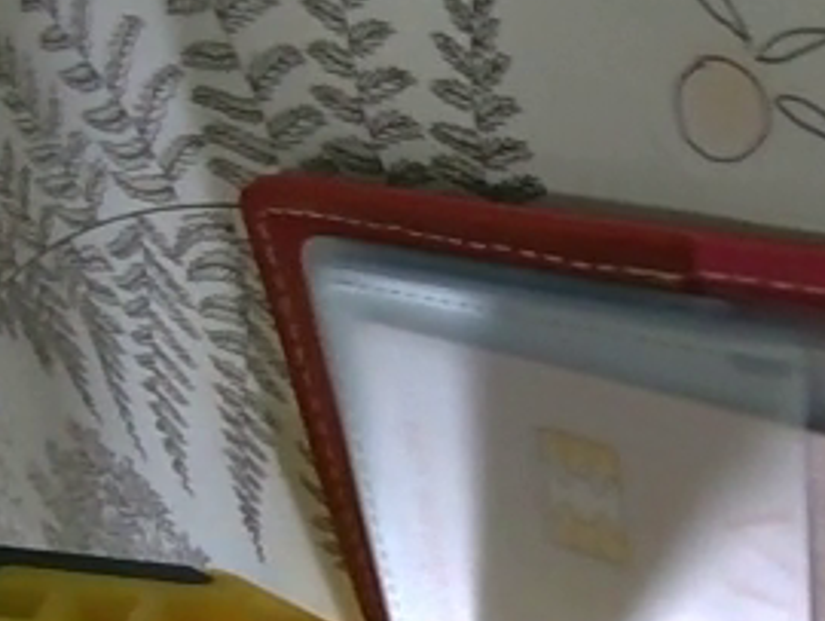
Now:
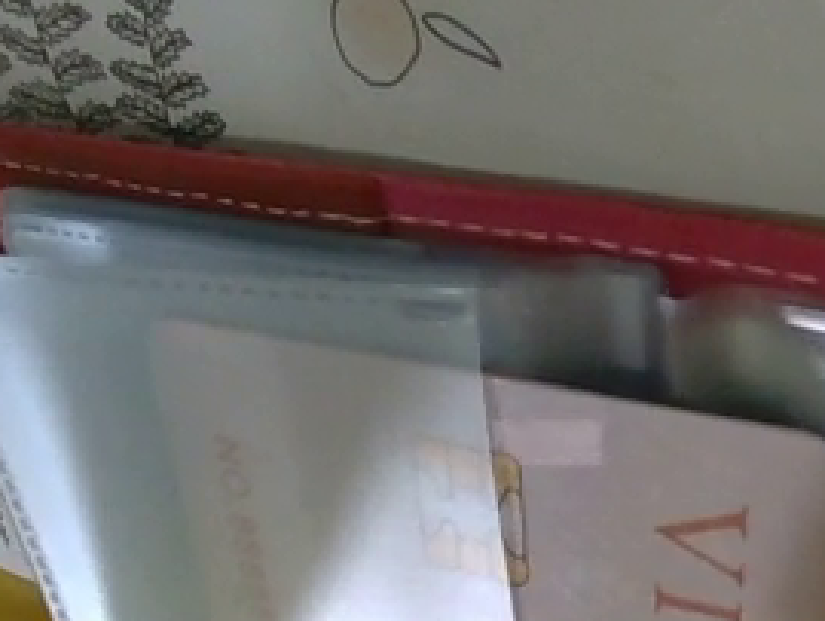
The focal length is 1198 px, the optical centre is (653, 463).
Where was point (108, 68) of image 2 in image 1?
[427, 130]
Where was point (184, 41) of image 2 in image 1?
[512, 108]
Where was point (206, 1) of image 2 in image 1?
[540, 72]
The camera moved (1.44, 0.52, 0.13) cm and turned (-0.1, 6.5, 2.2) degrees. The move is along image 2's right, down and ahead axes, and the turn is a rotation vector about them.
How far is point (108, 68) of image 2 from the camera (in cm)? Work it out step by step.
Match in image 1: (427, 130)
Lens distortion: small
Without the rotation = (427, 130) rotated by (0.1, -6.5, -2.2) degrees = (269, 130)
Disparity in x = 269 − 108 = 161 px
Pixels from centre = 269 − 653 = -384 px
Depth = (focal length × move right − pixels from centre × move ahead) / disparity = (1198 × 1.44 − (-384) × 0.13) / 161 = (1725.12 − (-49.92)) / 161 = 1775.04 / 161 = 11.0 cm
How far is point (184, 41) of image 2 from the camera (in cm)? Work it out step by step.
Match in image 1: (512, 108)
Lens distortion: small
Without the rotation = (512, 108) rotated by (0.1, -6.5, -2.2) degrees = (358, 107)
Disparity in x = 358 − 184 = 174 px
Pixels from centre = 358 − 653 = -295 px
Depth = (focal length × move right − pixels from centre × move ahead) / disparity = (1198 × 1.44 − (-295) × 0.13) / 174 = (1725.12 − (-38.35)) / 174 = 1763.47 / 174 = 10.1 cm
